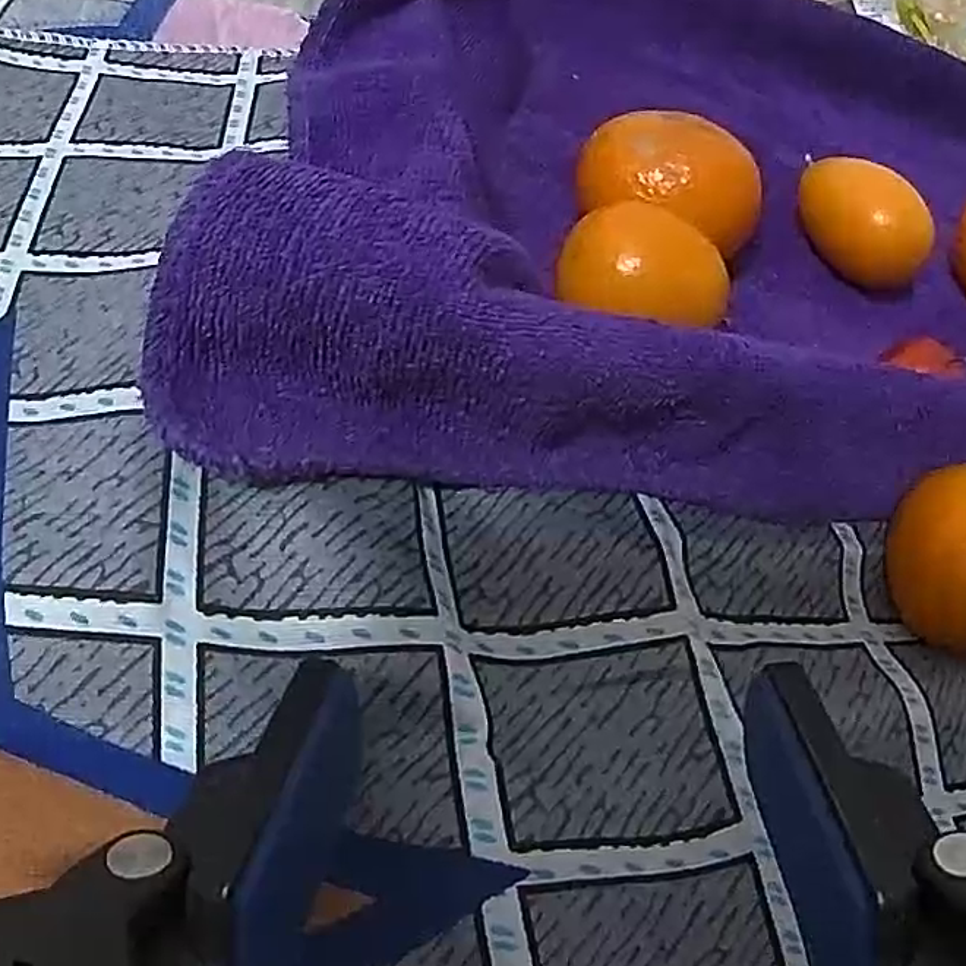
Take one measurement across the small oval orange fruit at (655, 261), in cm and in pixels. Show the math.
Real size ≈ 3.2 cm
Endpoints: (563, 246), (726, 274)
Size in pixels = √((726 - 563)² + (274 - 246)²) = 165 px
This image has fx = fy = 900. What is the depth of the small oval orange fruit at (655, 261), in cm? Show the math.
Distance = focal length × real size / size in pixels = 900 × 3.2 / 165 = 17.5 cm
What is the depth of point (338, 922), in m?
0.100
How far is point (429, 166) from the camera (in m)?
0.151
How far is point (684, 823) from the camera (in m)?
0.124
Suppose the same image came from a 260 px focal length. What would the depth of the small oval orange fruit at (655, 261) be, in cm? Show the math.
Distance = focal length × real size / size in pixels = 260 × 3.2 / 165 = 5.0 cm
